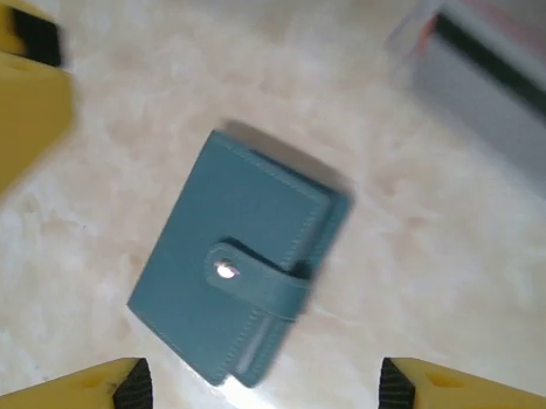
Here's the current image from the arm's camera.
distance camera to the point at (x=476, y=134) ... 19 centimeters
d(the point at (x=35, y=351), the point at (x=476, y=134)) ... 28 centimeters
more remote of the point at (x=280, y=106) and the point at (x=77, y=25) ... the point at (x=77, y=25)
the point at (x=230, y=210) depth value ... 22 centimeters
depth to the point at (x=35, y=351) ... 29 centimeters
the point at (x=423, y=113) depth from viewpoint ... 20 centimeters
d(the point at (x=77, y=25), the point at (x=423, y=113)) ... 22 centimeters
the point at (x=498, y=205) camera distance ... 19 centimeters
